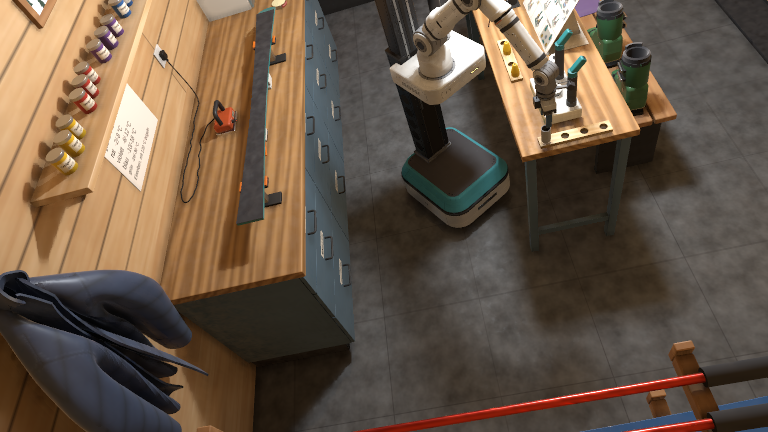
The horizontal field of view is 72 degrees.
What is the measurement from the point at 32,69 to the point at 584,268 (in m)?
2.447

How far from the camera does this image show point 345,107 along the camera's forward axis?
3765 millimetres

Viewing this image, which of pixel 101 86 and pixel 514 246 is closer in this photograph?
pixel 101 86

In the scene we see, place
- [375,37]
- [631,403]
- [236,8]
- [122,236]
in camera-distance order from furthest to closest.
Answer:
[375,37], [236,8], [631,403], [122,236]

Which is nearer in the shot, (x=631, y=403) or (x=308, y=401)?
(x=631, y=403)

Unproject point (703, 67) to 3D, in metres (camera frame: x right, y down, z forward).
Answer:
(1.916, -0.890, 3.145)

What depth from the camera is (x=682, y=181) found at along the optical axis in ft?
9.042

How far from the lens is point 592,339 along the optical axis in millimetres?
2420

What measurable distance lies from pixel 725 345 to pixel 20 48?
2.912 metres

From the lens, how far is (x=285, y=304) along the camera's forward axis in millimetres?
2224

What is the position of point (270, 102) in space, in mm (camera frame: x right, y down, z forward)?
(-561, -561, 2590)

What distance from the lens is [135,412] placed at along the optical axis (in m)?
1.492

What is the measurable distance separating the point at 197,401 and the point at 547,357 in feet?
5.108

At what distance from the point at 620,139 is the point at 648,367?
3.305ft

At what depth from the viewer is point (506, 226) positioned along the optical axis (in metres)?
2.874

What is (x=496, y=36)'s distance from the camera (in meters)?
2.560

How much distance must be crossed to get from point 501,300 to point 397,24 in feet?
4.629

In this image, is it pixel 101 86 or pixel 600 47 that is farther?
pixel 600 47

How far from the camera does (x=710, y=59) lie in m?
3.166

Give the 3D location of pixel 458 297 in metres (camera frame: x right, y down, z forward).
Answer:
(0.385, 0.421, 2.709)

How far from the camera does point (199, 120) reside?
8.711ft

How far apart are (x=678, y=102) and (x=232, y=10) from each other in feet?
8.794

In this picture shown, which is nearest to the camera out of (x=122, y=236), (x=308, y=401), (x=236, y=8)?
(x=122, y=236)
